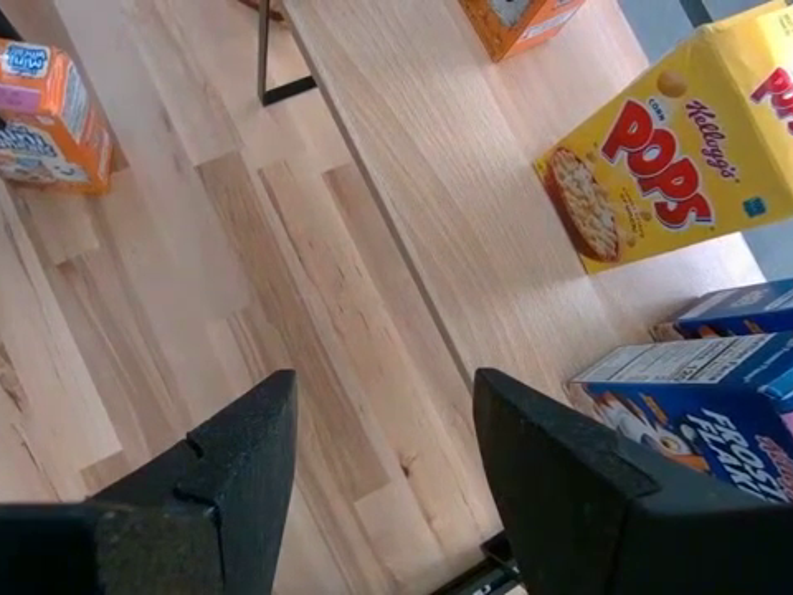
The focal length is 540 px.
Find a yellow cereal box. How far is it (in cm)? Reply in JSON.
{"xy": [719, 149], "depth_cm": 20.1}
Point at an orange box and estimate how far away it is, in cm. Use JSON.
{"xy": [517, 23], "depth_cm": 27.8}
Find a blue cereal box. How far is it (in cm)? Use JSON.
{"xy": [731, 402], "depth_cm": 18.7}
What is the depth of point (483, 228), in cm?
29.5
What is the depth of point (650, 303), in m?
0.304
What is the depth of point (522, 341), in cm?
28.9
